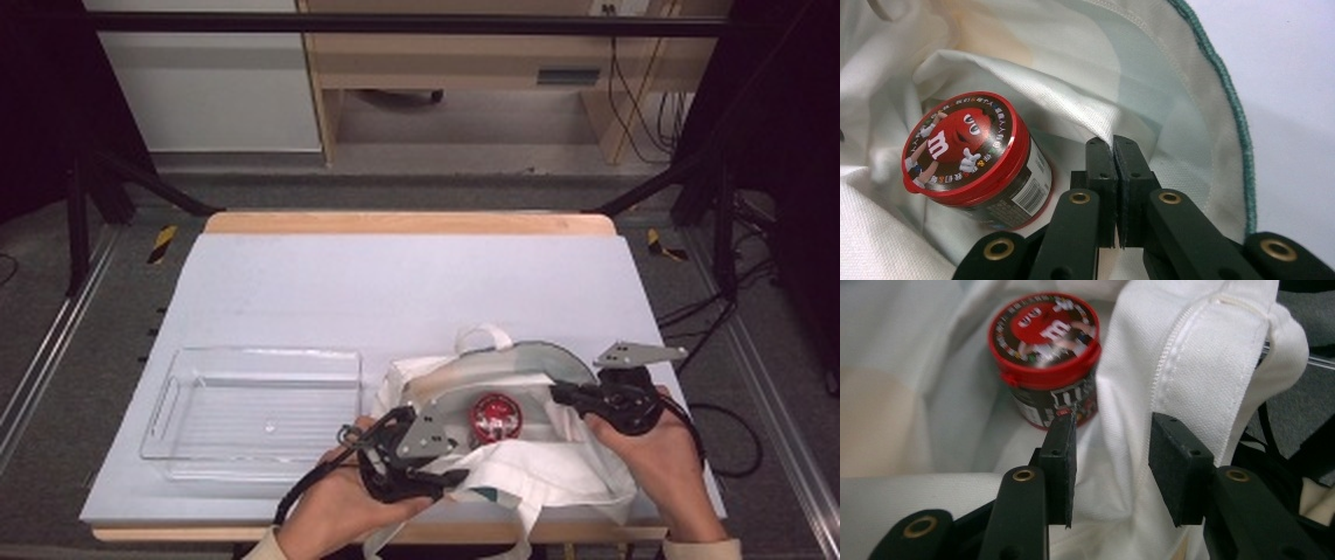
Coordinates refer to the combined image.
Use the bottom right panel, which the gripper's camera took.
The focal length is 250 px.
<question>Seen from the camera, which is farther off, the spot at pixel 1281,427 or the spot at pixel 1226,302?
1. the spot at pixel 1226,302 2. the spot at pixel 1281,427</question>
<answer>2. the spot at pixel 1281,427</answer>
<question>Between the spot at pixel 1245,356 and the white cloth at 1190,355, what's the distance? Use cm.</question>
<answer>1.7 centimeters</answer>
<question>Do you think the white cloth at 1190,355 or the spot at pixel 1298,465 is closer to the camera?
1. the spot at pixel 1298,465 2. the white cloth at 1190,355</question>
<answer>2. the white cloth at 1190,355</answer>
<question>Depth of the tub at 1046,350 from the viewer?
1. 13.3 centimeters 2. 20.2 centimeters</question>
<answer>1. 13.3 centimeters</answer>
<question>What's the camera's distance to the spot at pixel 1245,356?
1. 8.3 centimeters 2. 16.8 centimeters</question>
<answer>1. 8.3 centimeters</answer>
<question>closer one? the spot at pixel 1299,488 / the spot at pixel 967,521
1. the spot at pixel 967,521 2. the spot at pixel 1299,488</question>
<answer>1. the spot at pixel 967,521</answer>
